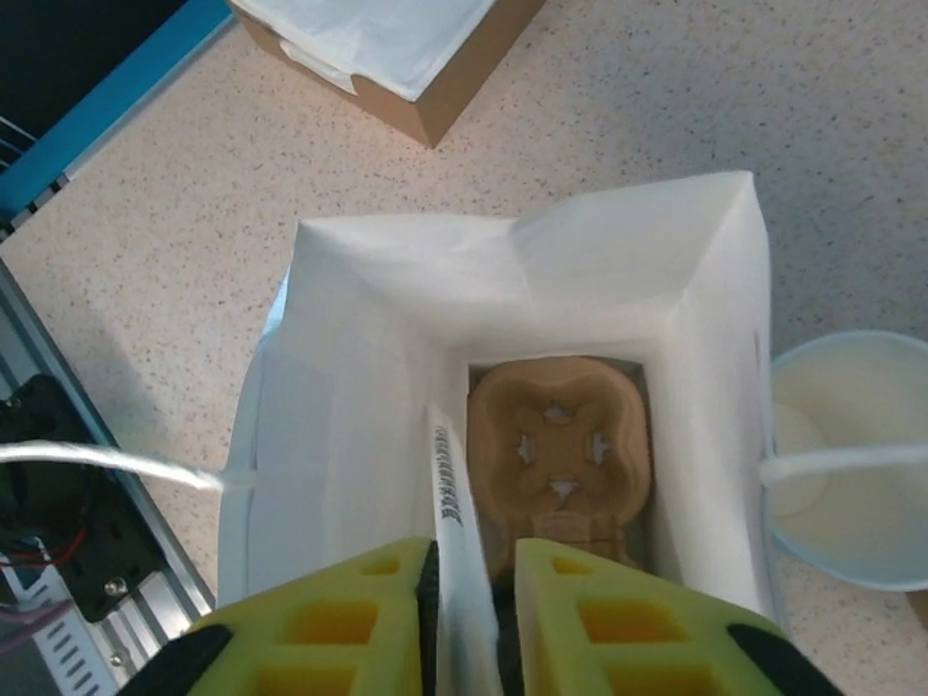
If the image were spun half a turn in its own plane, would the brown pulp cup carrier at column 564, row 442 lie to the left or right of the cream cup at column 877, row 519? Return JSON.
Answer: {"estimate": "right"}
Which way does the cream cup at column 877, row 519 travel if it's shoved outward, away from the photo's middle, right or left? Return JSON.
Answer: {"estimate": "right"}
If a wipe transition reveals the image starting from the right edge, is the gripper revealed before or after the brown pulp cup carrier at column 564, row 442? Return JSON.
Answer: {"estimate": "after"}
